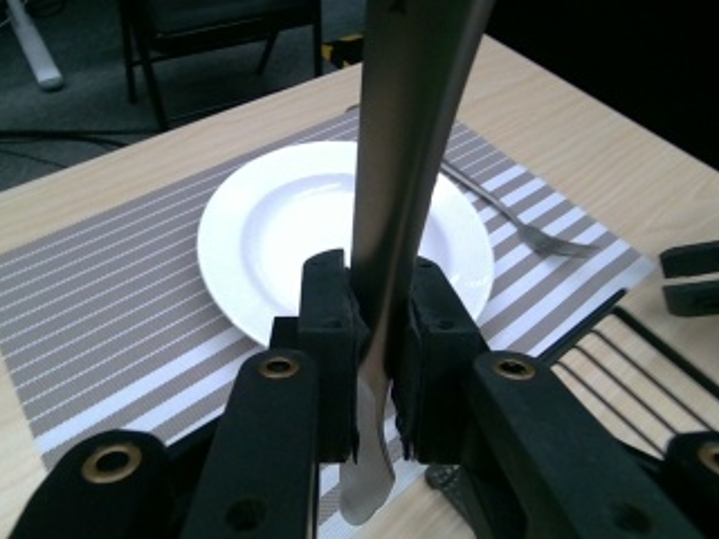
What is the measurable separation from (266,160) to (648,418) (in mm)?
331

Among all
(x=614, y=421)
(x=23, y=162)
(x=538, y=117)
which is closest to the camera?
(x=614, y=421)

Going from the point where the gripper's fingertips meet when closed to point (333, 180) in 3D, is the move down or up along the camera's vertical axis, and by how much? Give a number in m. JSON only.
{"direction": "up", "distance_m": 0.081}

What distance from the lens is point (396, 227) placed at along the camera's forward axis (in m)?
0.076

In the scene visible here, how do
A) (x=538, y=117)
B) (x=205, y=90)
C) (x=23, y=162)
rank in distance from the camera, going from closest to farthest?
(x=538, y=117) < (x=23, y=162) < (x=205, y=90)

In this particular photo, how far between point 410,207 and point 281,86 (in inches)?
63.73

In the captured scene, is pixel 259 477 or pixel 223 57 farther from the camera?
pixel 223 57

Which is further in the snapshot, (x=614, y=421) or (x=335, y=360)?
(x=614, y=421)

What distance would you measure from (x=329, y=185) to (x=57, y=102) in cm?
140.4

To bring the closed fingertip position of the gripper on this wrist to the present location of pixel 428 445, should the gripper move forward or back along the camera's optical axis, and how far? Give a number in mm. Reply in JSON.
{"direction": "back", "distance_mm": 29}

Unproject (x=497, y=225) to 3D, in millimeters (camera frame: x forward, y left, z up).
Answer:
(428, -118, 38)

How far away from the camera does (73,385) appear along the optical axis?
0.294 m

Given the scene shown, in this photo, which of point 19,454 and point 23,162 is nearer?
point 19,454

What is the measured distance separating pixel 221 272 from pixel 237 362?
61mm

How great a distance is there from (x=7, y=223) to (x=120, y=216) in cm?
8.4

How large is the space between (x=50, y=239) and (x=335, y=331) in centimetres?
36.7

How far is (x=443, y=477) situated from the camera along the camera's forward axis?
28.4cm

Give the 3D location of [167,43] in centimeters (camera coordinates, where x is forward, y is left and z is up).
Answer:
(98.1, 39.9, 46.8)

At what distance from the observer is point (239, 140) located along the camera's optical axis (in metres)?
0.454

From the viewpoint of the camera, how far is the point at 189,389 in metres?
0.302

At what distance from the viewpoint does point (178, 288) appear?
1.138 ft

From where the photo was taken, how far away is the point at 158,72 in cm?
152.3

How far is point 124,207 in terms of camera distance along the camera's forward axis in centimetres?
38.6

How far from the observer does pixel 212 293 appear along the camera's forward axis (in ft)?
1.007

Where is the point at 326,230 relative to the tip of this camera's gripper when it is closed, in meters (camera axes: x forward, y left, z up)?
(0.275, 0.029, 0.039)

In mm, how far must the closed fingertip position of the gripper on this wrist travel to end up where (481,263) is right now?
255

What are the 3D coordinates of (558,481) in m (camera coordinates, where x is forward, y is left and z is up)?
(0.054, -0.021, -0.023)
